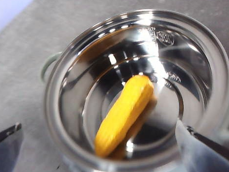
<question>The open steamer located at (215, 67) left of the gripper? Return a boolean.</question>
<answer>false</answer>
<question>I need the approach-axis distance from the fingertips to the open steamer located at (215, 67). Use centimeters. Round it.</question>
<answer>approx. 13 centimeters</answer>
